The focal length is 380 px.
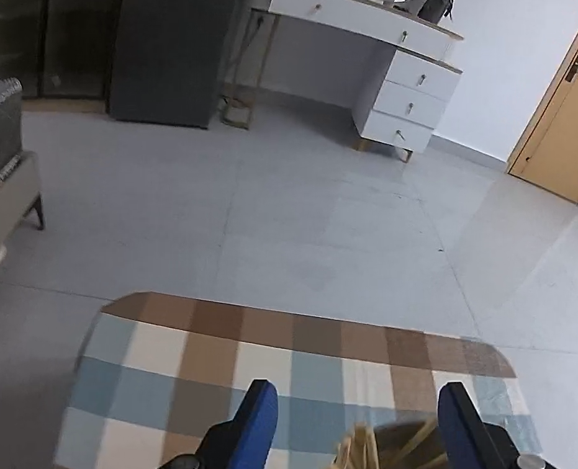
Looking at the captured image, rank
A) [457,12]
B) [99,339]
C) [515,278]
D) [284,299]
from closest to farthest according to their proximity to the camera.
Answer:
[99,339]
[284,299]
[515,278]
[457,12]

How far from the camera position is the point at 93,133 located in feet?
4.840

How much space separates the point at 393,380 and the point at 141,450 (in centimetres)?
30.8

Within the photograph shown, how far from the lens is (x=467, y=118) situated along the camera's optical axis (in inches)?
84.52

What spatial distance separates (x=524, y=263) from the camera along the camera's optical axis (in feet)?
4.768

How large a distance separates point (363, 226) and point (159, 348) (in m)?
1.029

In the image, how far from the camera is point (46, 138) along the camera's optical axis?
138.0 centimetres

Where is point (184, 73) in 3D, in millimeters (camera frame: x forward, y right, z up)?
(1488, -461, 688)

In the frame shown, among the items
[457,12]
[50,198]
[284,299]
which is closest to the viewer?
[284,299]

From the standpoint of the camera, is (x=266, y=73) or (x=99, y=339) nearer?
(x=99, y=339)

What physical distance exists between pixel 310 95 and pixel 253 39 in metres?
0.481

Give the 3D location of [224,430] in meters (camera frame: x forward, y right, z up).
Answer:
(0.088, -0.018, -0.049)

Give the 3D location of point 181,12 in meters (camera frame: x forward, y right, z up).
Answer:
(1.308, -0.459, 0.894)

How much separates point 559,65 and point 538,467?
2.666m

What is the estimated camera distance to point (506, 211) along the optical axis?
5.997 feet

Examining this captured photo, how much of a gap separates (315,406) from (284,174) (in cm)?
119.3

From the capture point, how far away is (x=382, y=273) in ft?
3.804

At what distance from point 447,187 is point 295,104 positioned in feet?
3.131

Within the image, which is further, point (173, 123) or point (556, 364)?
point (173, 123)

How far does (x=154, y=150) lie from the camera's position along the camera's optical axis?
4.747 feet

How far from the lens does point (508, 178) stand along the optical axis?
2.290 metres

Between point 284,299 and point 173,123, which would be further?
point 173,123

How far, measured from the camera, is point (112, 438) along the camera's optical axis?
31.1 cm
